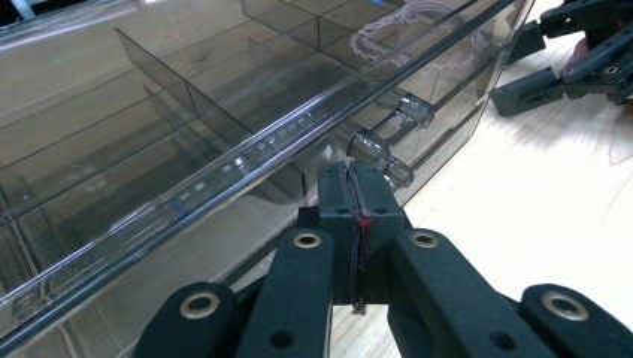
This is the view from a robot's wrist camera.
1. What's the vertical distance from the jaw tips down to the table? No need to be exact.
69 millimeters.
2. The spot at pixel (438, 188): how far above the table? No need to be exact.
0 millimeters.
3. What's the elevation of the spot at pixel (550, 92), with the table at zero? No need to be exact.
30 millimeters.
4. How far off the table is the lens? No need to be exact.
162 millimeters.
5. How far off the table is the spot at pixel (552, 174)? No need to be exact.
0 millimeters.
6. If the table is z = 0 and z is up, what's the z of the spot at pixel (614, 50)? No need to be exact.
59 millimeters.
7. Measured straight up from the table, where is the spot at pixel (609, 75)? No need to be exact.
56 millimeters.
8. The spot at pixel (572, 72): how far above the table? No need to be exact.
47 millimeters.
